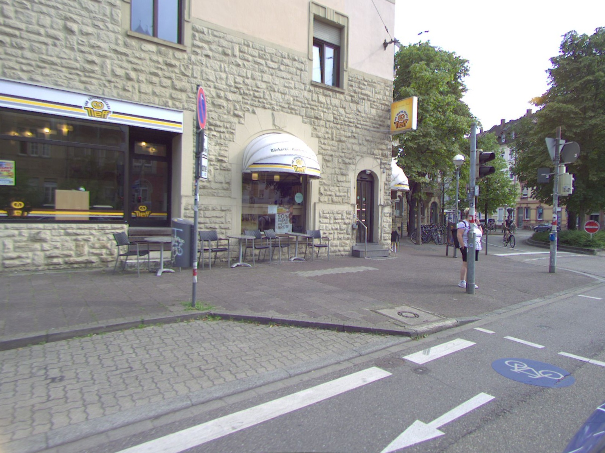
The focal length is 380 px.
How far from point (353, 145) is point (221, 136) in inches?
174

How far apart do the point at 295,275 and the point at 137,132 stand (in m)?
5.15

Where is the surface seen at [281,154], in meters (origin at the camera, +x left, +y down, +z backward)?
(0.53, -1.75, -9.50)

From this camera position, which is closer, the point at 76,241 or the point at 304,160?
the point at 76,241

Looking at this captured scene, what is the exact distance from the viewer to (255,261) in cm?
973

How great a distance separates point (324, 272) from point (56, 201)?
5.88 metres

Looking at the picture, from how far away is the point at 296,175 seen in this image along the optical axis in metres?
11.7

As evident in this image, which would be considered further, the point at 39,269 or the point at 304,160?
the point at 304,160

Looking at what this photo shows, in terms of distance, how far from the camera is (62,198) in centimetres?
793

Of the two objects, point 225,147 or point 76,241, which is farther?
point 225,147

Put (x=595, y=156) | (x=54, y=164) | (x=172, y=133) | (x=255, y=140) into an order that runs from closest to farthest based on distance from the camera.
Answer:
1. (x=172, y=133)
2. (x=255, y=140)
3. (x=54, y=164)
4. (x=595, y=156)

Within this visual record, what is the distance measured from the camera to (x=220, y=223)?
31.7ft

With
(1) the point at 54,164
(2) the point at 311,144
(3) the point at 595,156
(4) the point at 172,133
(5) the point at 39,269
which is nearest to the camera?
(5) the point at 39,269

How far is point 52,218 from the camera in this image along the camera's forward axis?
7.87 m

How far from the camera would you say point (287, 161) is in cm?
953

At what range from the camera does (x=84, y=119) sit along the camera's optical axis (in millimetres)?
7913

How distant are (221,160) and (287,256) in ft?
10.4

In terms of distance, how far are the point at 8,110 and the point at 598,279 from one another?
13882mm

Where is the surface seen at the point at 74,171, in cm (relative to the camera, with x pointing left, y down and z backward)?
(754, -175, -1248)

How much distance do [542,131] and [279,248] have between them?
74.3 ft

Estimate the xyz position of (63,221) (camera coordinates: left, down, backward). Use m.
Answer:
(4.90, -0.10, -7.78)

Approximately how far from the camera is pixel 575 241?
21.0 meters

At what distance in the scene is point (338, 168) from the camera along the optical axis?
1176 centimetres
